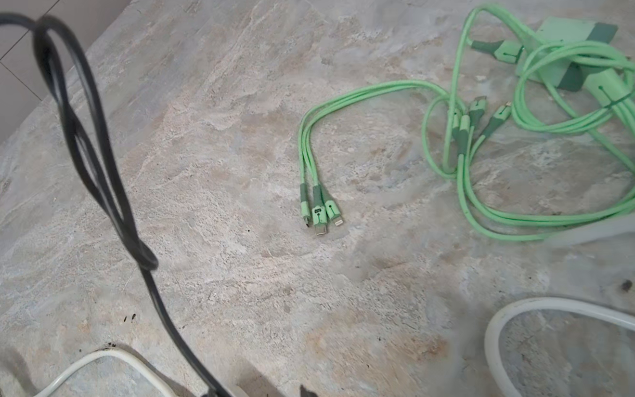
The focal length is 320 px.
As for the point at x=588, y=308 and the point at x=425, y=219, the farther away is the point at x=425, y=219.
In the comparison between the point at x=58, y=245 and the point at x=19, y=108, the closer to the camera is the point at x=58, y=245.
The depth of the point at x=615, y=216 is 24.5 centimetres.
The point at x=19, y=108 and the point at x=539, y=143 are 66.0 centimetres apart.
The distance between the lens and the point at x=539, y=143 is 28.1 centimetres.
